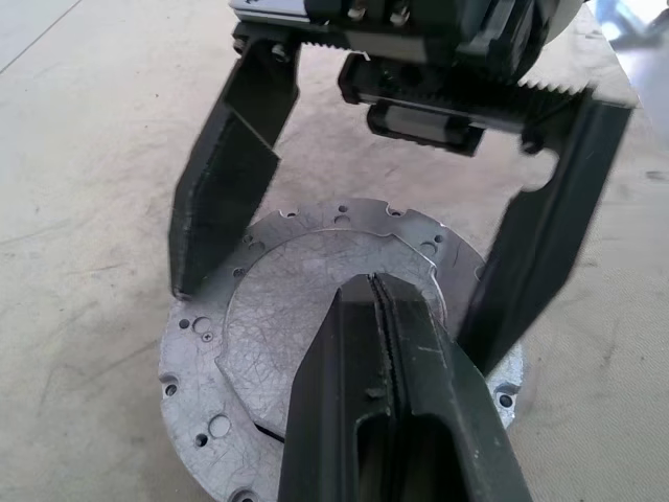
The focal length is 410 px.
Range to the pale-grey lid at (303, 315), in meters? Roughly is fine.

~0.11 m.

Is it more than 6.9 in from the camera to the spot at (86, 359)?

No.

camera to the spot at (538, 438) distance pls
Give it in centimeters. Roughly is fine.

~11 cm.

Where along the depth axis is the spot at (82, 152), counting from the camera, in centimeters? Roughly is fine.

~19 cm.

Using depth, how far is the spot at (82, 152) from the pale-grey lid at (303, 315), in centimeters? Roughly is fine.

~15 cm.

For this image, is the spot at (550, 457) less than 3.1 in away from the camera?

No.

